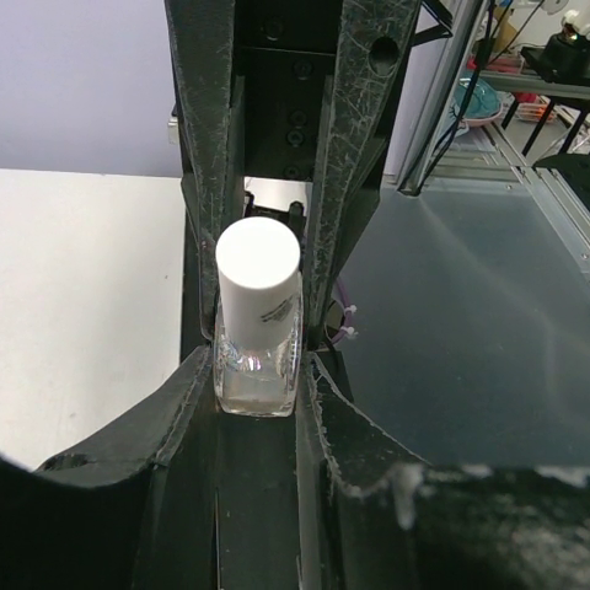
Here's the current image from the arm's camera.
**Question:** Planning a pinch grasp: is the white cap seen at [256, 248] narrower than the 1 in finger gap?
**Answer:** yes

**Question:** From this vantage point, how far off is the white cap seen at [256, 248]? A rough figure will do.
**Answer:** around 4 in

